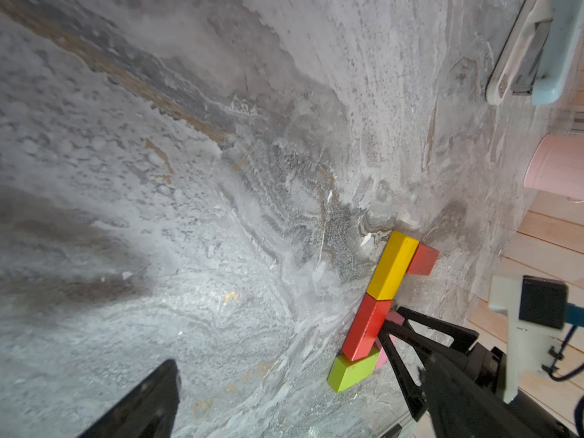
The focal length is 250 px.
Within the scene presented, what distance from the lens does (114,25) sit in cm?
7.7

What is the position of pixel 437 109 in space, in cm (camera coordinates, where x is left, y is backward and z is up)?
(-11.4, -19.3, 8.0)

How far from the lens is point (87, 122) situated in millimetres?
81

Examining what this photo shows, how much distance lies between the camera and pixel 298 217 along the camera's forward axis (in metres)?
0.146

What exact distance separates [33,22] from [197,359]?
14.0cm

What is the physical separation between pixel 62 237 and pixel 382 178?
0.175 meters

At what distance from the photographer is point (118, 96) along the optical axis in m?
0.083

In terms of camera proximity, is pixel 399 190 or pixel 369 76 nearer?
pixel 369 76

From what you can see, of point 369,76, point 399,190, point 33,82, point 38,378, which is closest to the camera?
point 33,82

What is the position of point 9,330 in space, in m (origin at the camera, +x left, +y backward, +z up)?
(0.095, -0.087, -0.035)

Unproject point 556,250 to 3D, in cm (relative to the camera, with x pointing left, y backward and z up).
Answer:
(-61.8, -55.2, -6.8)

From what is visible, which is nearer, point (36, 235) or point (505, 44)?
point (36, 235)

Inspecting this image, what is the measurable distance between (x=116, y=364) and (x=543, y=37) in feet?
1.204

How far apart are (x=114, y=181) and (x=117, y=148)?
0.036 feet

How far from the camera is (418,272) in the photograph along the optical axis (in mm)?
249

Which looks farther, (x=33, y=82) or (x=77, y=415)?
(x=77, y=415)

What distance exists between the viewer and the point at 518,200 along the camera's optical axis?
1.537 ft

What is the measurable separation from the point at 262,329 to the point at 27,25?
0.507ft

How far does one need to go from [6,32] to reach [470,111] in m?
0.290

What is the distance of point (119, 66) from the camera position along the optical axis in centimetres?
8.1

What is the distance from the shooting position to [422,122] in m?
0.187

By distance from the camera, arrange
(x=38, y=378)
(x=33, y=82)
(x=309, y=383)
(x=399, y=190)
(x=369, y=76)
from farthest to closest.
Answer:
(x=309, y=383)
(x=399, y=190)
(x=369, y=76)
(x=38, y=378)
(x=33, y=82)

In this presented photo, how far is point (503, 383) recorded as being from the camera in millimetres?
185
